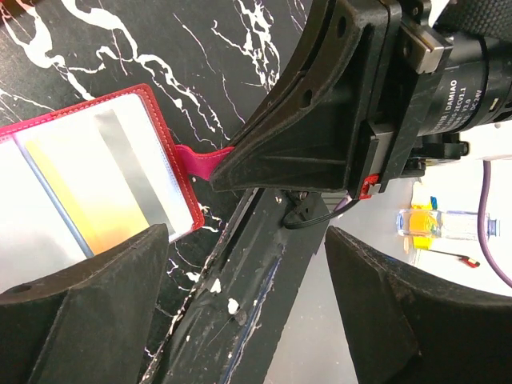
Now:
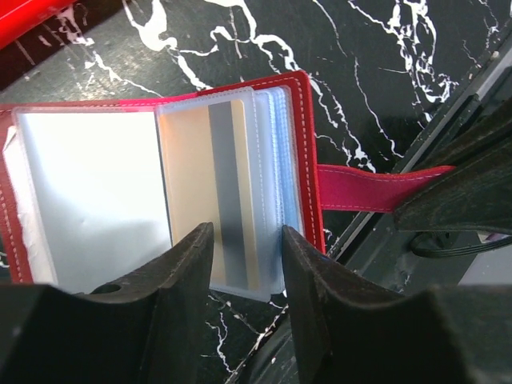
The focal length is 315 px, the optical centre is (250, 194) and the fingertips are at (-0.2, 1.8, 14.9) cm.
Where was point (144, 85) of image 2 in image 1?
[35, 100]
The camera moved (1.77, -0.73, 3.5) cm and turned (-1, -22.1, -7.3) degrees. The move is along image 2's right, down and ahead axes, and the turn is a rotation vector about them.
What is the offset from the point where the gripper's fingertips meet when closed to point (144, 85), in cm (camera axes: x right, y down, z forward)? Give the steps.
In image 1: (35, 100)
Lens distortion: small
Without the rotation = (35, 100) rotated by (1, 22.1, 7.3) degrees = (192, 93)
Disparity in x = 192 − 144 = 48 px
Pixels from centre = 192 − 250 = -58 px
Depth = (focal length × move right − pixels from centre × move ahead) ÷ disparity = (315 × 1.77 − (-58) × 3.5) ÷ 48 = (557.55 − (-203)) ÷ 48 = 760.55 ÷ 48 = 15.8 cm
Right of the camera = (x − centre x) × depth ÷ focal length = (144 − 250) × 15.8 ÷ 315 = -5.3 cm
Down from the camera = (y − centre y) × depth ÷ focal length = (85 − 194) × 15.8 ÷ 315 = -5.5 cm
Offset = (right, down, depth) − fingertips = (-5.3, -5.5, 15.8) − (-0.2, 1.8, 14.9) = (-5.1, -7.3, 0.9) cm
Is that point where the fingertips would close? no
